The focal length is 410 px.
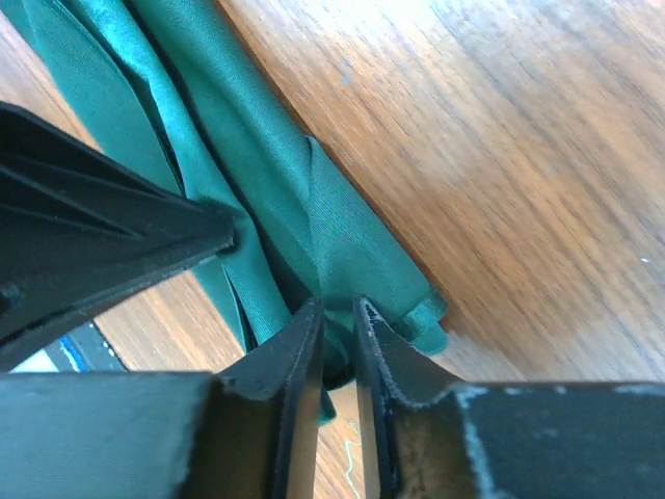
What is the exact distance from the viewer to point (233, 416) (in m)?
0.041

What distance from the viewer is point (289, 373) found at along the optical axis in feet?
0.259

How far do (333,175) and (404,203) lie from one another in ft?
0.088

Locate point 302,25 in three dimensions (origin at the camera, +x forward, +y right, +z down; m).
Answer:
(0.135, -0.013, -0.077)

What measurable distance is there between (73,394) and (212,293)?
160 millimetres

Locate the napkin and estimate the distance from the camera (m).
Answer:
[348,234], 0.143 m

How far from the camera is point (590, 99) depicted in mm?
103

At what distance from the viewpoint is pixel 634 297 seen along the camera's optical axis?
114mm

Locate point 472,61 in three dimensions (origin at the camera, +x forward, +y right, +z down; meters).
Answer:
(0.113, 0.037, -0.054)

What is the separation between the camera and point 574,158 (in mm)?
109

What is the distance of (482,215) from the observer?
12.8cm

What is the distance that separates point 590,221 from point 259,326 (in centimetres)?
12.3

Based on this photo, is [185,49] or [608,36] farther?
[185,49]

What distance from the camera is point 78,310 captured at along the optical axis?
118 millimetres

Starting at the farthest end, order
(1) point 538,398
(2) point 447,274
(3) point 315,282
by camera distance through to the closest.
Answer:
1. (3) point 315,282
2. (2) point 447,274
3. (1) point 538,398

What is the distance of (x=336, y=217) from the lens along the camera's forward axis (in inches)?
5.63

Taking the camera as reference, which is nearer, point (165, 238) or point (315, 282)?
point (165, 238)

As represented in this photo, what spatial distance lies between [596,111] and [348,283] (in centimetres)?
9.0
